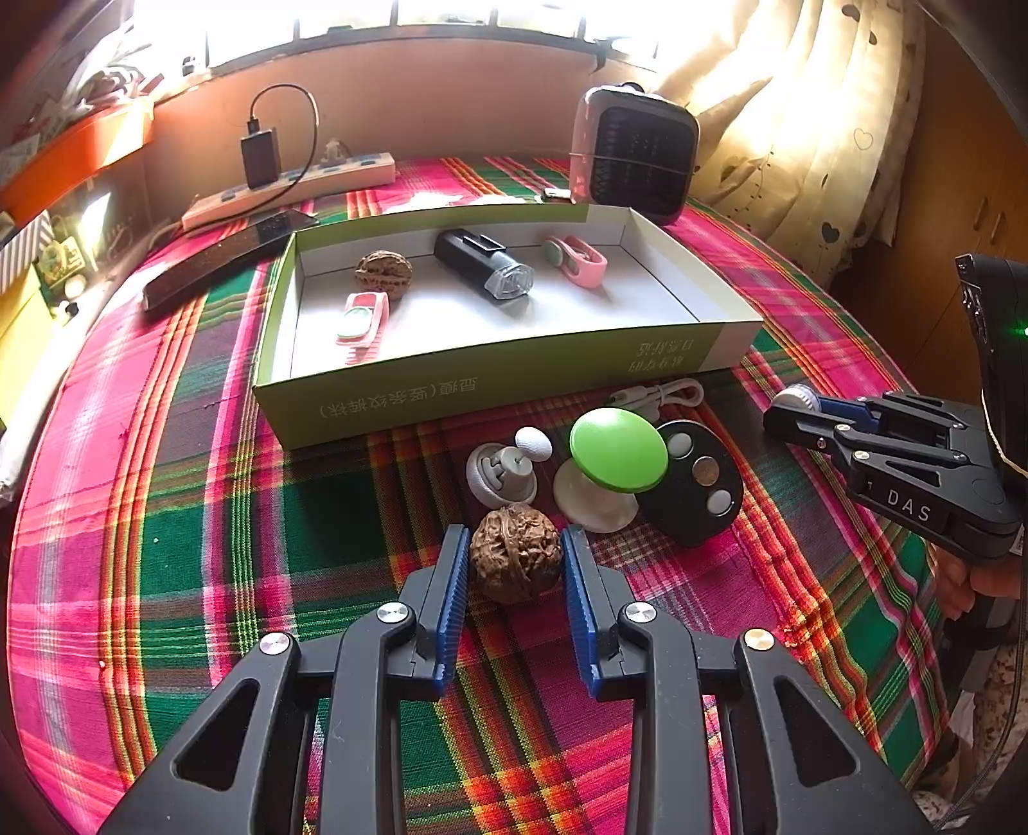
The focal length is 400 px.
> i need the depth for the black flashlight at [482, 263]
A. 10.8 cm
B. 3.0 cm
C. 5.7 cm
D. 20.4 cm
D
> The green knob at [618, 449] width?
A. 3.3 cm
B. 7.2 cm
A
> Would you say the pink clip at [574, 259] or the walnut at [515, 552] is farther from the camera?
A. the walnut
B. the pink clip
B
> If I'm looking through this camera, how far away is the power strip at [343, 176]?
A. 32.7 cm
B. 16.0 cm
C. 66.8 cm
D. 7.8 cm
A
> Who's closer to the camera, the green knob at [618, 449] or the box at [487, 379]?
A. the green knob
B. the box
A
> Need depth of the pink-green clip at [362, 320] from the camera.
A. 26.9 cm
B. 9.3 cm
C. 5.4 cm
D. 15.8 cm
D
